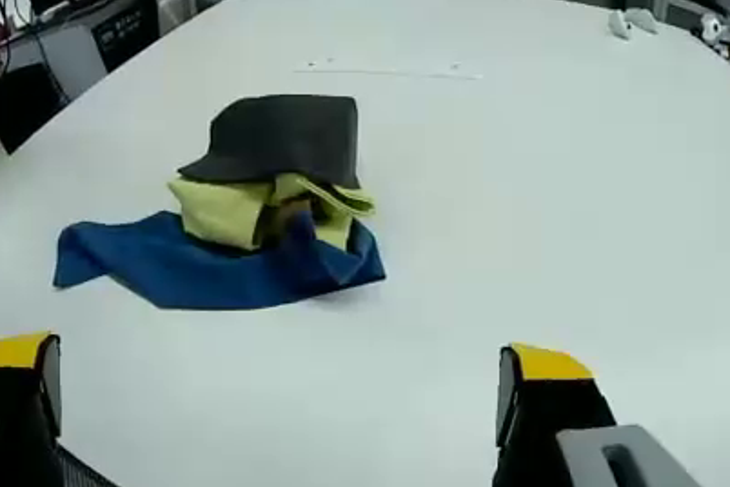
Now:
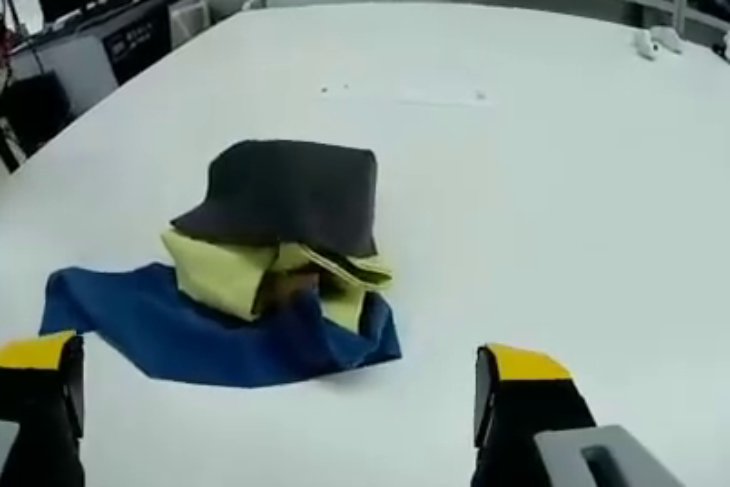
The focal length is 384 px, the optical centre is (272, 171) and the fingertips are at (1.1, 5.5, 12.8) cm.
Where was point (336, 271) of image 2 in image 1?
[326, 198]
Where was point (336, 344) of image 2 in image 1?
[329, 260]
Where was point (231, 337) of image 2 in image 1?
[234, 266]
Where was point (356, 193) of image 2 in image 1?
[341, 134]
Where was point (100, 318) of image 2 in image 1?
[111, 262]
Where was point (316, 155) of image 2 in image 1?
[305, 104]
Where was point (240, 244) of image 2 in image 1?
[241, 182]
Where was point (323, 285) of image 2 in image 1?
[315, 210]
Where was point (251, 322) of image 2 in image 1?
[252, 251]
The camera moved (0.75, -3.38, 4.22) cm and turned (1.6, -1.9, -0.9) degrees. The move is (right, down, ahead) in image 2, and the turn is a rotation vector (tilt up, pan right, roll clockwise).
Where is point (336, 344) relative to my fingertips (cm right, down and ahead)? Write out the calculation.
In image 1: (329, 260)
Lens distortion: too large to triangulate
Depth by eye ≈ 20.6 cm
Right of the camera ≈ 3.8 cm
Down from the camera ≈ 10.1 cm
From the fingertips = (right, down, depth) - fingertips = (3.8, 10.1, 20.6) - (1.1, 5.5, 12.8) = (2.7, 4.6, 7.8) cm
If I closed now, would that point be between the fingertips? no
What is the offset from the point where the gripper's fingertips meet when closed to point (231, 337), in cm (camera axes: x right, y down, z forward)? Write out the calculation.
In image 1: (234, 266)
Lens distortion: too large to triangulate
Depth by eye ≈ 25.5 cm
Right of the camera ≈ -2.9 cm
Down from the camera ≈ 11.8 cm
From the fingertips = (right, down, depth) - fingertips = (-2.9, 11.8, 25.5) - (1.1, 5.5, 12.8) = (-4.0, 6.3, 12.7) cm
If I closed now, would that point be between the fingertips? no
